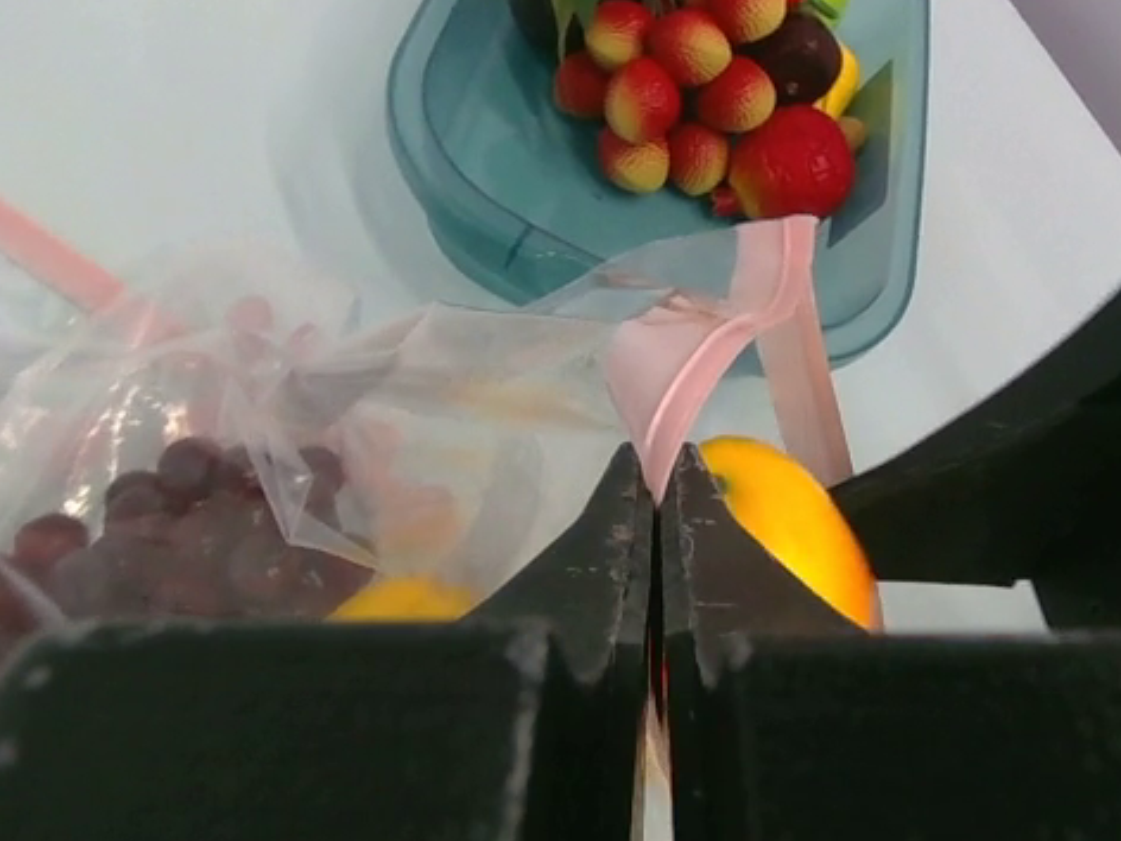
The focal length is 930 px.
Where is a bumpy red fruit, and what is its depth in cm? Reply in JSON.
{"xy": [642, 105], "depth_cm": 44.0}
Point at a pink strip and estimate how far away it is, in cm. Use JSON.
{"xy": [67, 267], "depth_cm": 35.3}
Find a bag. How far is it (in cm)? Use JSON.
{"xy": [219, 454], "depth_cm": 32.2}
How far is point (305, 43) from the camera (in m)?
0.451
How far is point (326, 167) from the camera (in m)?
0.422
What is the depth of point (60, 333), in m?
0.339
